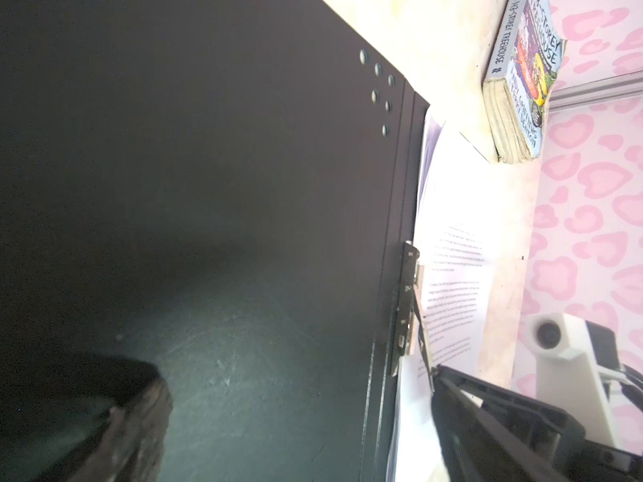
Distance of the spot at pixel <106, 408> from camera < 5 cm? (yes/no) No.
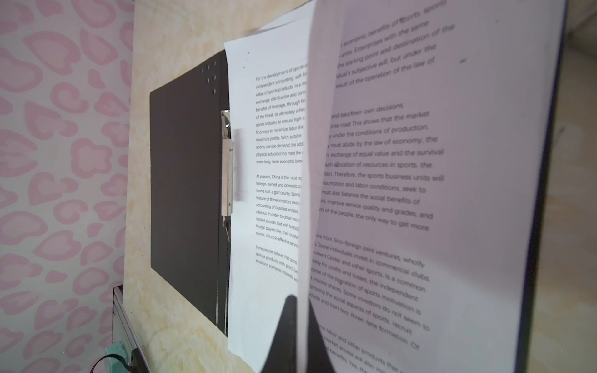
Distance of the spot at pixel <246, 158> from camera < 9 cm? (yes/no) No.
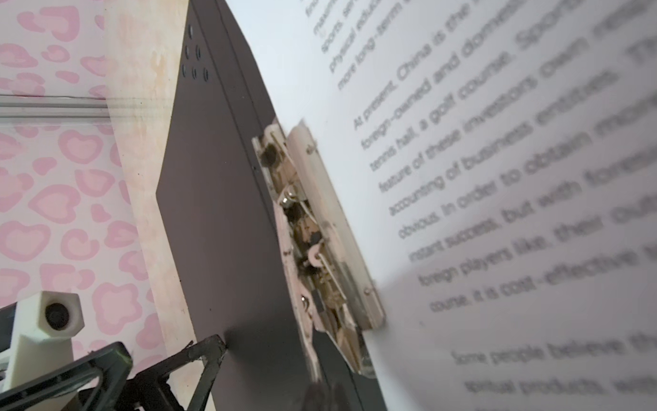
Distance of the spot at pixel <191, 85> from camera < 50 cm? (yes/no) Yes.
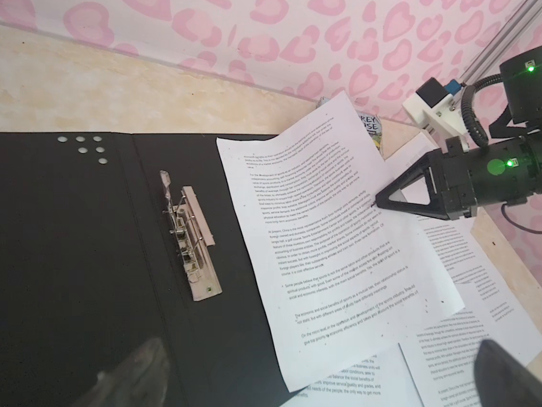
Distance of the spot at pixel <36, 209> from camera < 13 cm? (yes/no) No.
